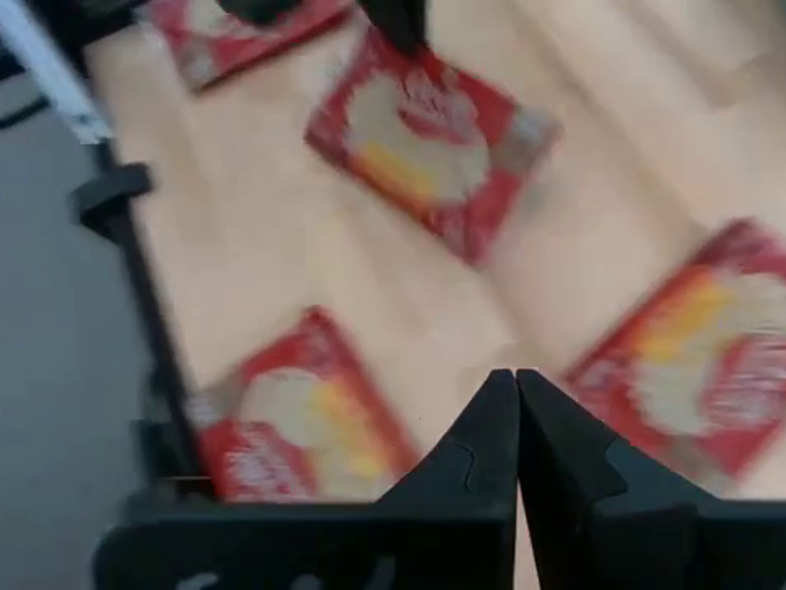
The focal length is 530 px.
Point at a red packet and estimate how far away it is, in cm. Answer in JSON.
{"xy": [434, 138], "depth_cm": 34.2}
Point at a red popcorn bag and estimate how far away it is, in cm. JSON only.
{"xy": [300, 433], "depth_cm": 30.2}
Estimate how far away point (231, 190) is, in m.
0.389
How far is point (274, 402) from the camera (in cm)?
30.8
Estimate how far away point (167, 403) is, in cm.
33.0
